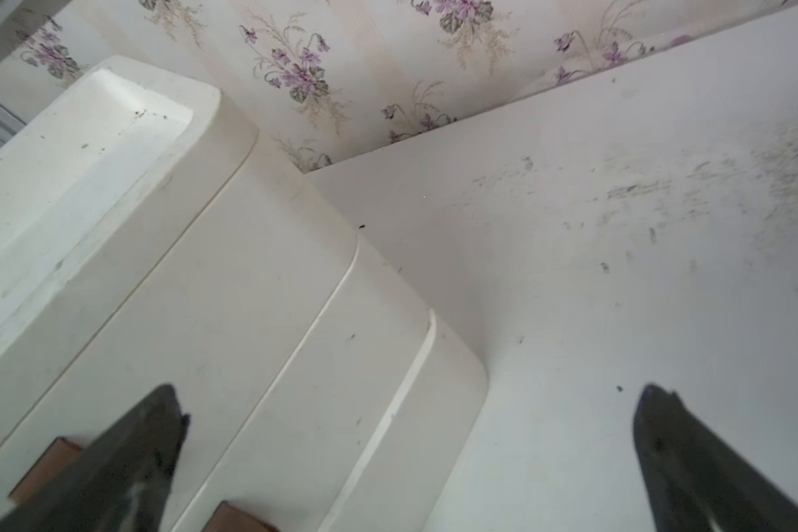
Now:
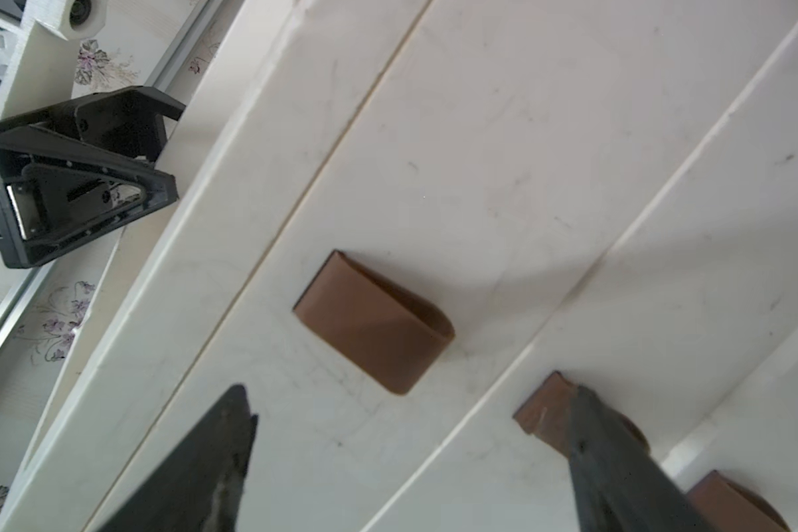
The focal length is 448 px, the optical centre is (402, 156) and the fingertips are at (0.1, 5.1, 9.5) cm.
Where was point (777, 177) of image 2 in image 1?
[348, 347]
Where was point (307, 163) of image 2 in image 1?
[48, 376]
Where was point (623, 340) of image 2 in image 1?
[265, 470]
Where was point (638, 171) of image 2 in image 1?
[271, 357]
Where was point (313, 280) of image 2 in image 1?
[33, 466]
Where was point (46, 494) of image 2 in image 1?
out of view
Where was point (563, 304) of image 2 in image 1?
[228, 448]
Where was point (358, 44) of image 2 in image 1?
[99, 297]
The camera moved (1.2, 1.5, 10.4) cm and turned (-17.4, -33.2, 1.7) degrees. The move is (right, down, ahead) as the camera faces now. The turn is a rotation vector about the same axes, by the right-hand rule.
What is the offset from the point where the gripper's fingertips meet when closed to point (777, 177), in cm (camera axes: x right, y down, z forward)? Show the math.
Same point in image 1: (348, 347)
Lens distortion: small
Without the rotation = (348, 347) rotated by (17.4, 33.2, -1.7) degrees = (623, 206)
Disparity in x = 623 − 777 = -154 px
Pixels from centre = 623 − 402 = 221 px
Depth = (focal length × move right − pixels from centre × move ahead) ÷ disparity = (448 × 1.2 − 221 × 10.4) ÷ (-154) = (537.6 − 2298.4) ÷ (-154) = -1760.8 ÷ (-154) = 11.4 cm
Right of the camera = (x − centre x) × depth ÷ focal length = (777 − 402) × 11.4 ÷ 448 = 9.5 cm
Down from the camera = (y − centre y) × depth ÷ focal length = (177 − 156) × 11.4 ÷ 448 = 0.5 cm
Offset = (right, down, depth) − fingertips = (9.5, 0.5, 11.4) − (0.1, 5.1, 9.5) = (9.4, -4.6, 1.9) cm
If I closed now, would that point be between the fingertips? no
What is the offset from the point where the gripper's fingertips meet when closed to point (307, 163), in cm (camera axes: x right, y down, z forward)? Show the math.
Same point in image 1: (48, 376)
Lens distortion: small
Without the rotation = (48, 376) rotated by (17.4, 33.2, -1.7) degrees = (378, 200)
Disparity in x = 378 − 307 = 71 px
Pixels from centre = 378 − 402 = -24 px
Depth = (focal length × move right − pixels from centre × move ahead) ÷ disparity = (448 × 1.2 − (-24) × 10.4) ÷ 71 = (537.6 − (-249.6)) ÷ 71 = 787.2 ÷ 71 = 11.1 cm
Right of the camera = (x − centre x) × depth ÷ focal length = (307 − 402) × 11.1 ÷ 448 = -2.4 cm
Down from the camera = (y − centre y) × depth ÷ focal length = (163 − 156) × 11.1 ÷ 448 = 0.2 cm
Offset = (right, down, depth) − fingertips = (-2.4, 0.2, 11.1) − (0.1, 5.1, 9.5) = (-2.5, -4.9, 1.6) cm
If I closed now, would that point be between the fingertips? no
